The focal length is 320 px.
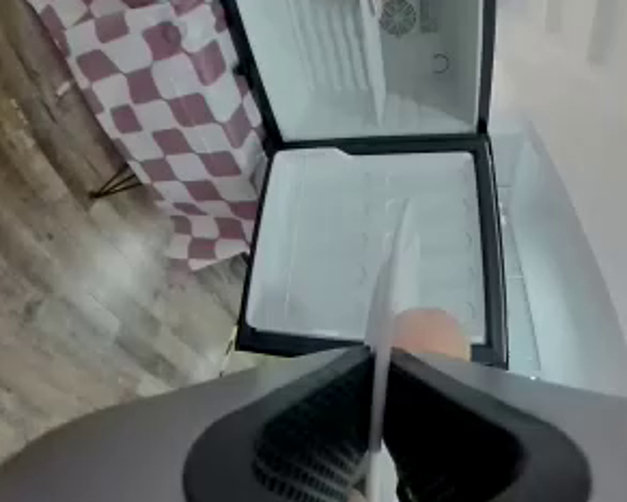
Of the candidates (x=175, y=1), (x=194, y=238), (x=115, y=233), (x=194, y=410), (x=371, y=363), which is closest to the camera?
(x=194, y=410)

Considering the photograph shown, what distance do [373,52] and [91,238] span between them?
1192 mm

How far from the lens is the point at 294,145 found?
0.67 meters

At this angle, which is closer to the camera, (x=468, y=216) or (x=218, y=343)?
(x=468, y=216)

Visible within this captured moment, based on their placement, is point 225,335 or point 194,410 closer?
point 194,410

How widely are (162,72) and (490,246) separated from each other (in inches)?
26.36

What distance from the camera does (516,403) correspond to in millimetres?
66

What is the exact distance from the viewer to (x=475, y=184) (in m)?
0.54

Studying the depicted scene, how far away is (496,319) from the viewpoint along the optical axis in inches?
18.53

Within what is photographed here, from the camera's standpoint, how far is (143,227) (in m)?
1.40

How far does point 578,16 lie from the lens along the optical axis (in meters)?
2.10

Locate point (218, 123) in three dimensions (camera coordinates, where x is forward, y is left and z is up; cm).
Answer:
(60.0, 19.0, 24.0)

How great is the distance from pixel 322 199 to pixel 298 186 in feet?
0.20

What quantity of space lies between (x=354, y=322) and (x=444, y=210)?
0.833ft

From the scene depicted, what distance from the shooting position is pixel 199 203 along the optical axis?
83.1 centimetres

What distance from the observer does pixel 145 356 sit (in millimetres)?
1426

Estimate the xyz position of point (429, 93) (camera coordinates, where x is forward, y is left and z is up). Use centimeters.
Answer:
(67.7, -27.0, 37.3)
